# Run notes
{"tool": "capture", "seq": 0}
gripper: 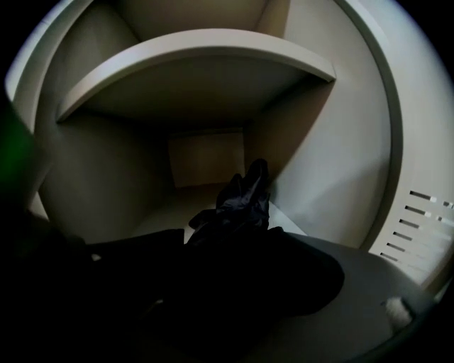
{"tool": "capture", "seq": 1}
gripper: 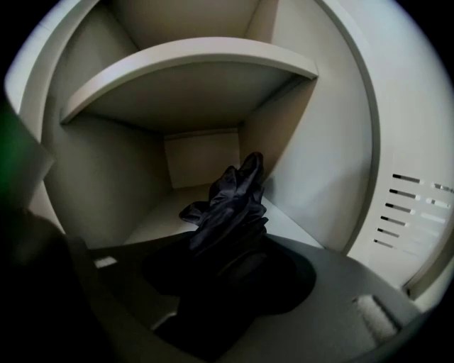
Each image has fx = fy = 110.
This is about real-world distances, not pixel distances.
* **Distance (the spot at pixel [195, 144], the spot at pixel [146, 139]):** 18.1 cm
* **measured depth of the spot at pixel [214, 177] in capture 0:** 42.2 cm
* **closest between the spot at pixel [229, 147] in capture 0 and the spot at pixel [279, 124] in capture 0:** the spot at pixel [279, 124] in capture 0
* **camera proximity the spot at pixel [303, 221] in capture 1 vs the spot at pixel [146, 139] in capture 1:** the spot at pixel [303, 221] in capture 1
